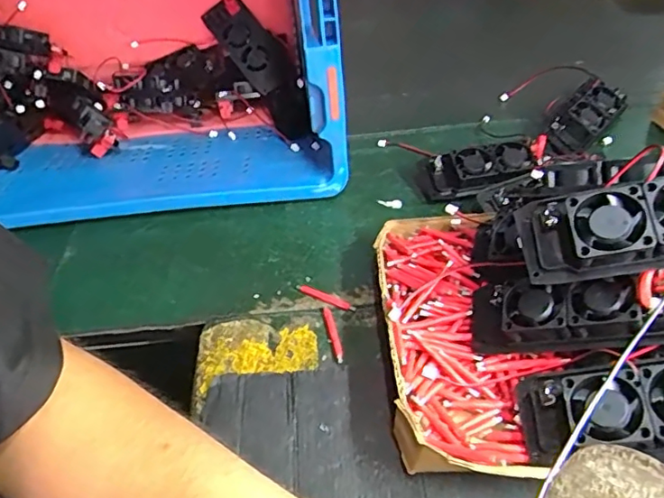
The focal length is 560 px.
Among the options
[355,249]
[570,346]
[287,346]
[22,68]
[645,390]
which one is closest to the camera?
[645,390]

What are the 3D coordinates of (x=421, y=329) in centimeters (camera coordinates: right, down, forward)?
(6.5, 5.9, 41.1)

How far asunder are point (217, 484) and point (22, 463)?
0.359 feet

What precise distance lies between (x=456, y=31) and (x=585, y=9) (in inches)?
12.56

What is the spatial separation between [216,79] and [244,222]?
273 millimetres

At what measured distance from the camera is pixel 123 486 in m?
0.266

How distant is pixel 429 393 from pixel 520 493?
0.080 meters

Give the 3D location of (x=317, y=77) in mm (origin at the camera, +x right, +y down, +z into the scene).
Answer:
(-14, -160, 524)

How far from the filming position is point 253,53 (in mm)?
724

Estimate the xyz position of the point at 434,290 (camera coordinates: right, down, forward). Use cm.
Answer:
(7.7, 3.1, 42.6)

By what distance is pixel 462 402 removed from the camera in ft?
1.246

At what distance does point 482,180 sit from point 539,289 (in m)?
0.207

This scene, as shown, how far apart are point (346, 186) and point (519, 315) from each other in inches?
11.10

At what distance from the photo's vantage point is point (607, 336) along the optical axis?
33.9 centimetres

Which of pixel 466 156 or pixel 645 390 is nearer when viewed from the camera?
pixel 645 390

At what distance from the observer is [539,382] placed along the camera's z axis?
1.161ft

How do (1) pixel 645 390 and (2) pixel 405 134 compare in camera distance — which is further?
(2) pixel 405 134

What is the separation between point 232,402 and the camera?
412 mm

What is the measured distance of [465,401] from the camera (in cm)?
37.9

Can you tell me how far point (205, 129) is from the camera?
711 mm

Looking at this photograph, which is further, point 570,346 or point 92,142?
point 92,142

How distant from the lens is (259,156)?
654 millimetres

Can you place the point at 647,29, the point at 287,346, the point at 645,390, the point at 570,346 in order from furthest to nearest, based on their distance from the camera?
the point at 647,29
the point at 287,346
the point at 570,346
the point at 645,390
